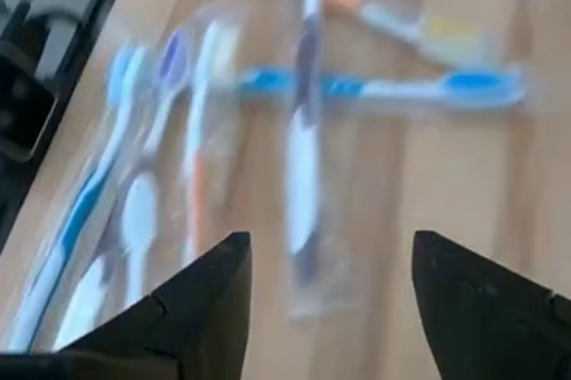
Prompt: Tell the distance of the fingers tips to the toothbrushes @ [303, 86]. In cm, please.
Response: 13.7

